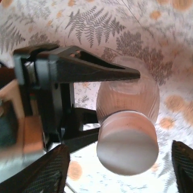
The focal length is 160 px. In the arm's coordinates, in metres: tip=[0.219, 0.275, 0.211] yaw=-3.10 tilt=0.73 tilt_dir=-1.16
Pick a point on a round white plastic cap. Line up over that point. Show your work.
Round white plastic cap: at (128, 149)
Spot straight below the gripper: (120, 150)
Offset right in the picture: about 0.006 m
Offset up in the picture: about 0.001 m
Picture right, in the arm's axes = (cos(yaw), sin(yaw)) = (cos(-3.10), sin(-3.10)) = (-0.999, -0.042)
Picture up, in the arm's axes = (-sin(yaw), cos(yaw)) = (0.042, -0.999)
Move = offset right * picture right + offset up * picture up = 0.006 * (-0.999, -0.042) + 0.001 * (0.042, -0.999) = (-0.006, -0.001) m
New position = tip + move = (0.219, 0.275) + (-0.006, -0.001) = (0.213, 0.274) m
Distance to move = sqrt((-0.006)^2 + (-0.001)^2) = 0.006 m
Lined up before the move (within 0.02 m)? 0.006 < 0.02, so yes
